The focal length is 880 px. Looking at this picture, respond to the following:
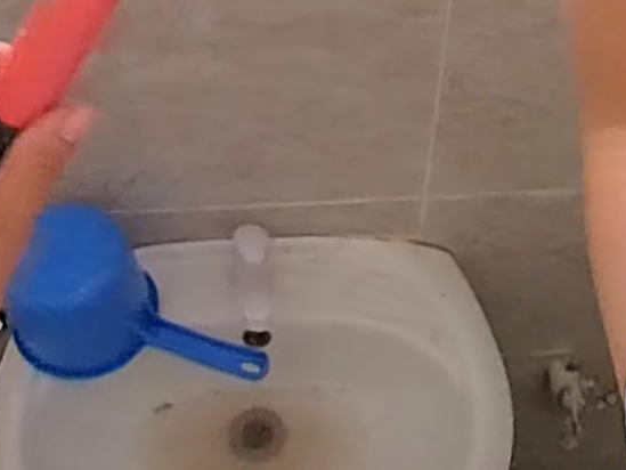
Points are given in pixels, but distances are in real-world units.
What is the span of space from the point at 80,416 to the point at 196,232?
0.696ft

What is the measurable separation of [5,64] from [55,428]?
0.591 m

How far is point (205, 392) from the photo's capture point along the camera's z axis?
92.6 cm

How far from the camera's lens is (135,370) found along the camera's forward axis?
904 millimetres

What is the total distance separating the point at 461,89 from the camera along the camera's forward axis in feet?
2.597

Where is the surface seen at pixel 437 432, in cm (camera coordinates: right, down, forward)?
(11.8, 18.8, 83.7)

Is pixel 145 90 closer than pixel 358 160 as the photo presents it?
Yes

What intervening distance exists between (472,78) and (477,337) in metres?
0.257

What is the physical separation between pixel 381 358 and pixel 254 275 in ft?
0.503

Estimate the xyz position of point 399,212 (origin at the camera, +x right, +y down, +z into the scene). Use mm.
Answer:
(90, -23, 915)

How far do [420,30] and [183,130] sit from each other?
0.227 metres

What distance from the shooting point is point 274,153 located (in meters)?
0.838

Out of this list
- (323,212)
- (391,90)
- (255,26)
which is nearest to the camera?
(255,26)

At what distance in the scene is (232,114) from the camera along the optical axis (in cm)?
79.0

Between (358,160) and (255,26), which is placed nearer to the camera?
(255,26)

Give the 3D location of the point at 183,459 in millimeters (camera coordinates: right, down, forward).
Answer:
(-133, 230, 914)

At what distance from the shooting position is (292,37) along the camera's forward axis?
72.9cm

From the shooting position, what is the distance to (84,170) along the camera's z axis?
0.790 meters

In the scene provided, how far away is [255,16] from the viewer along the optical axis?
2.308 feet

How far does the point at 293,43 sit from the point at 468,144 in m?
0.217

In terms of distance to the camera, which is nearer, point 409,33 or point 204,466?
point 409,33

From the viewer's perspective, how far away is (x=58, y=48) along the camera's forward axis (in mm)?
333

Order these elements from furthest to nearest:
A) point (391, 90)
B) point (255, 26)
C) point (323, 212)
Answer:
point (323, 212), point (391, 90), point (255, 26)
